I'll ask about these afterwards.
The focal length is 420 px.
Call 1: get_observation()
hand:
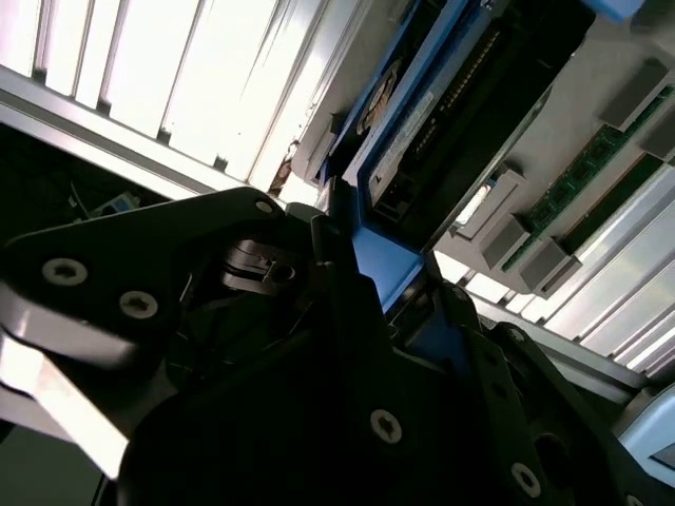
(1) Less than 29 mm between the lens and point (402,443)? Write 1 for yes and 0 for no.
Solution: 0
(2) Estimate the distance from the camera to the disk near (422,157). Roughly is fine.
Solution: 127 mm.
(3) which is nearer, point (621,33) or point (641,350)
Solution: Point (621,33).
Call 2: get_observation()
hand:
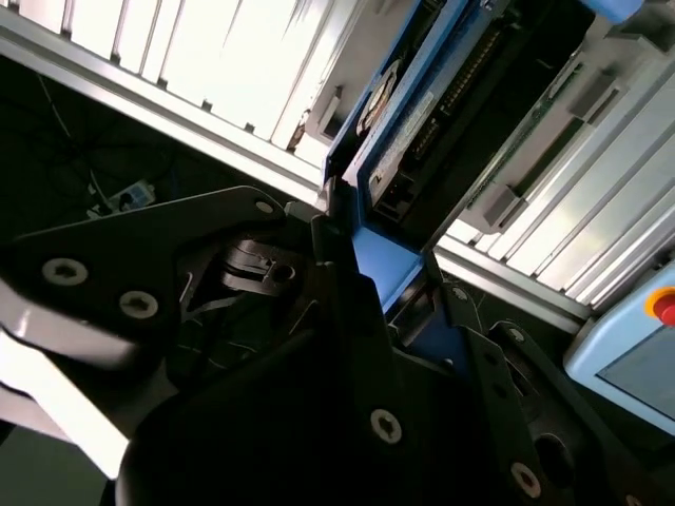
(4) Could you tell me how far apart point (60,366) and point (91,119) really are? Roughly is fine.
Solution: 1362 mm.
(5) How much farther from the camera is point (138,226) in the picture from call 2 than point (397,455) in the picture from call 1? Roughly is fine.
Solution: 23 mm.
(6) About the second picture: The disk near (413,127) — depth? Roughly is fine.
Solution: 129 mm.
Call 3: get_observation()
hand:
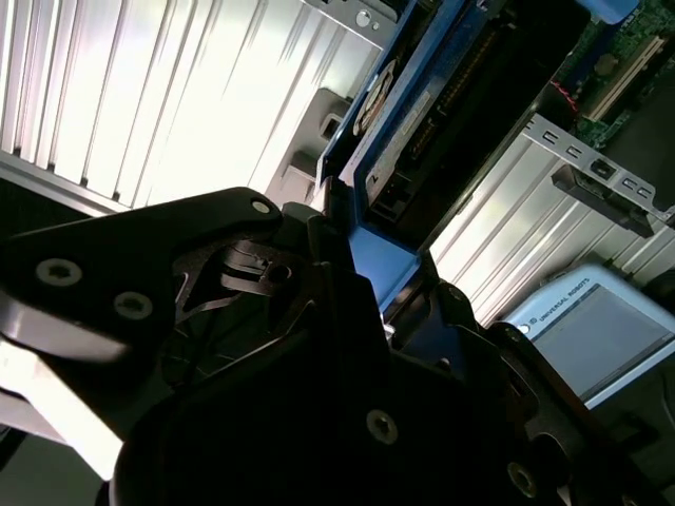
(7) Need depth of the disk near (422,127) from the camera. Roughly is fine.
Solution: 126 mm.
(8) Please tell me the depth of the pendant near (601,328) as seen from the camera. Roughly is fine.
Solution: 562 mm.
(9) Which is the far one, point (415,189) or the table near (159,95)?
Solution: The table near (159,95).
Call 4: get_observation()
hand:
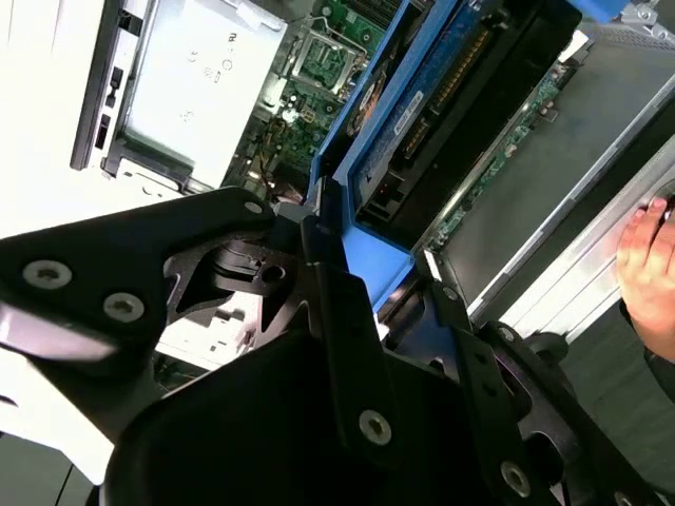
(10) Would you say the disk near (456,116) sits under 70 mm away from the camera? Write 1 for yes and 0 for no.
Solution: 0
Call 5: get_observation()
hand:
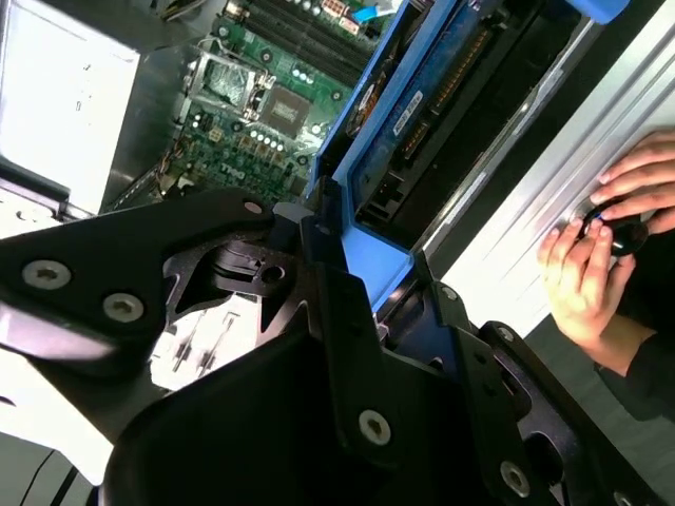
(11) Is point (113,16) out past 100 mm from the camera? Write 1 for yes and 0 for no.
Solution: 1
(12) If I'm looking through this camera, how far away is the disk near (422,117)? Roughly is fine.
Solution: 126 mm.
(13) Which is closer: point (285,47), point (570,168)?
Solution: Point (285,47).
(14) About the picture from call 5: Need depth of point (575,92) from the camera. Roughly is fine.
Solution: 258 mm.
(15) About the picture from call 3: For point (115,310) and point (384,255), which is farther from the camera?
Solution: Point (384,255).
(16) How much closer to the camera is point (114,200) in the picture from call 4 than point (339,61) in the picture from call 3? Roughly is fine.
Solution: 110 mm.
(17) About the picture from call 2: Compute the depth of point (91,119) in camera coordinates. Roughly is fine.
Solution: 1187 mm.
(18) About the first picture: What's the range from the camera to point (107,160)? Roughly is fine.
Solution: 279 mm.
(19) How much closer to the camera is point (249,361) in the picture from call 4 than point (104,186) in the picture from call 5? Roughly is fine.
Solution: 233 mm.
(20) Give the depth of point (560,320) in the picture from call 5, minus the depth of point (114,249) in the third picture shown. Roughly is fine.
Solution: 452 mm.
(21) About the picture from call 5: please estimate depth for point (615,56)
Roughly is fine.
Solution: 247 mm.
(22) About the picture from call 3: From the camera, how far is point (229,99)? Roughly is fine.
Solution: 449 mm.
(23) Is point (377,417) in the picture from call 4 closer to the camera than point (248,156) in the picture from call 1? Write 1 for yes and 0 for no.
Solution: 1
